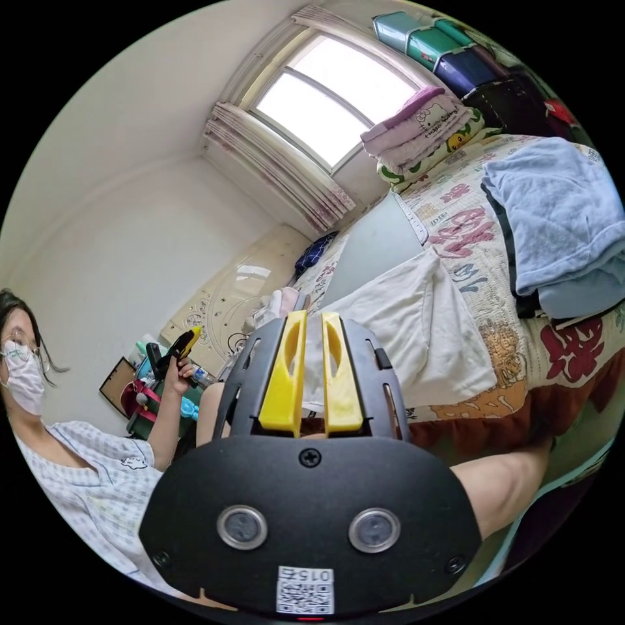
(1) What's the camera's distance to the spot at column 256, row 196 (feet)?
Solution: Close to 8.6 feet.
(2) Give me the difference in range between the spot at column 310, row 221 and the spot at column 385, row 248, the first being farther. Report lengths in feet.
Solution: About 5.9 feet further away.
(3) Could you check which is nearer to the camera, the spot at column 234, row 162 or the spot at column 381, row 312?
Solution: The spot at column 381, row 312 is closest.
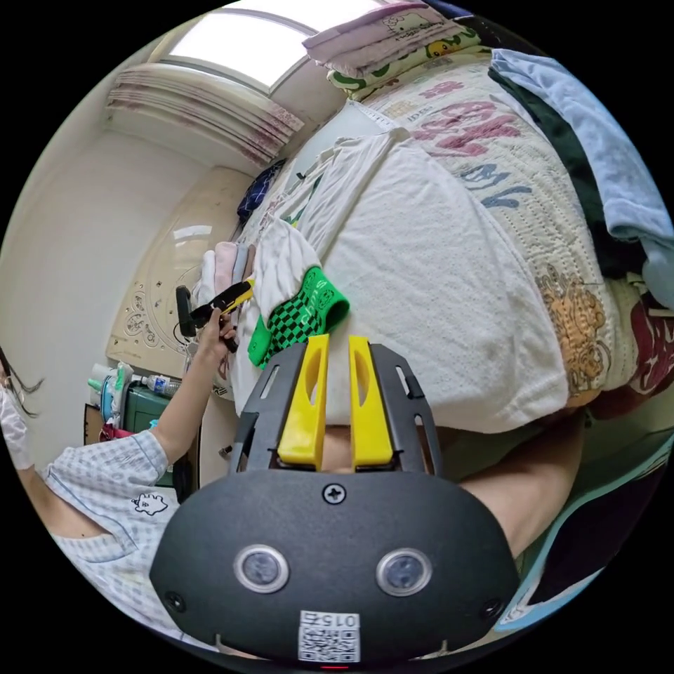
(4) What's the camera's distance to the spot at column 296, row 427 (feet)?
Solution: Close to 0.2 feet.
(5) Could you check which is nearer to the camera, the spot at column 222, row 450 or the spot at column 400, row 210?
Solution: The spot at column 400, row 210 is closest.
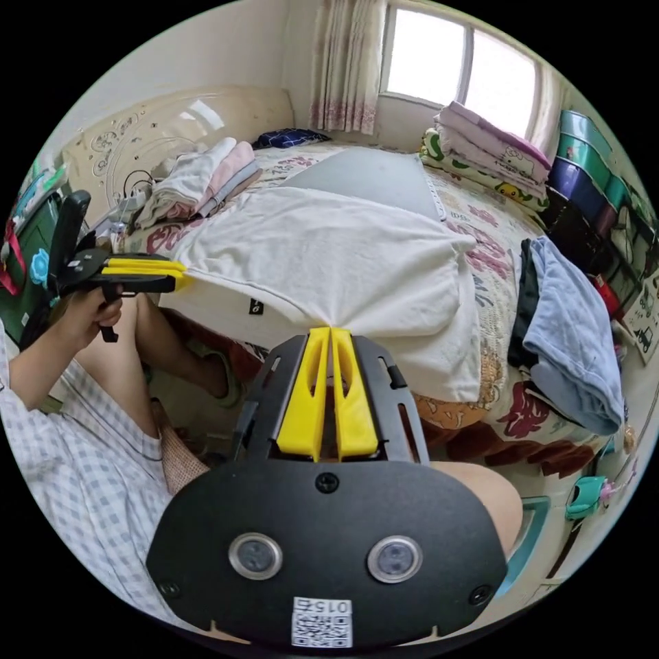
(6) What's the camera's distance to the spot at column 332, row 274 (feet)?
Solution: Close to 0.9 feet.
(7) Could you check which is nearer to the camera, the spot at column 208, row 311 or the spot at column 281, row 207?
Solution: The spot at column 208, row 311 is closest.
